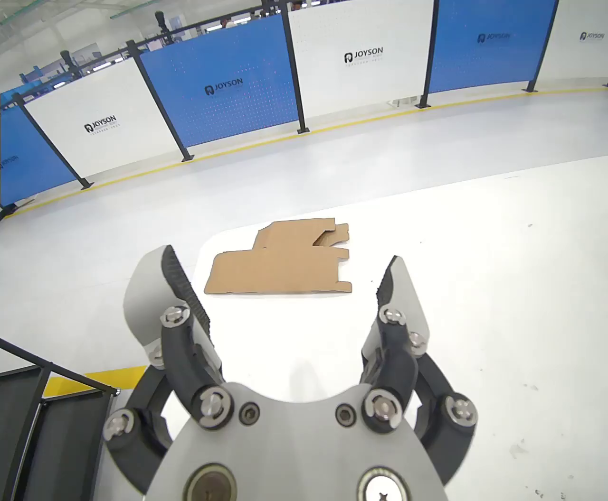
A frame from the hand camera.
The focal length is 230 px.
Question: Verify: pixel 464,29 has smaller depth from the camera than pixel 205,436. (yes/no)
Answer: No.

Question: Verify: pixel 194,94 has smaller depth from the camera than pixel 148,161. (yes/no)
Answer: Yes.

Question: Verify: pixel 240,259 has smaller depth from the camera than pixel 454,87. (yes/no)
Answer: Yes.

